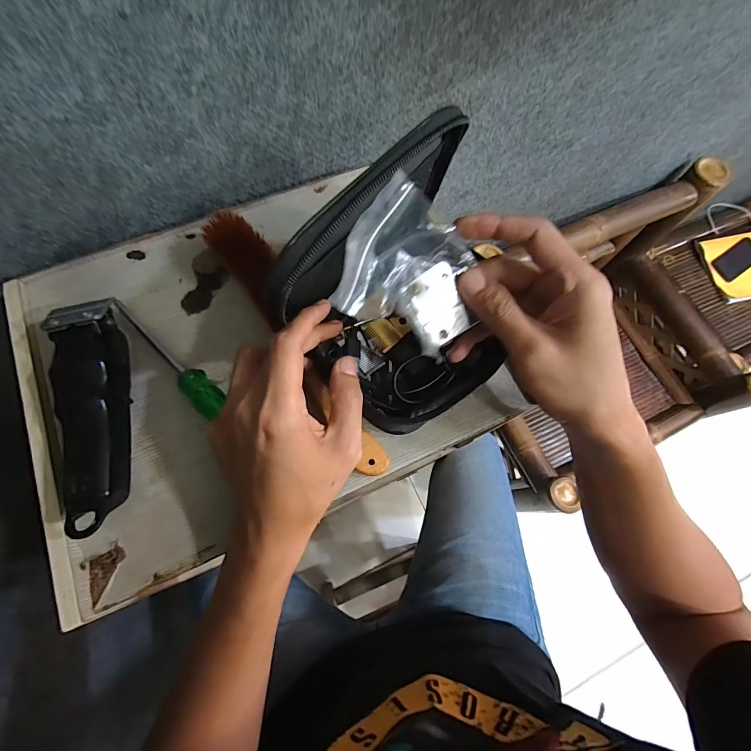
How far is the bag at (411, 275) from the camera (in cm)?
24.3
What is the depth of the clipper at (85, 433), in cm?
28.9
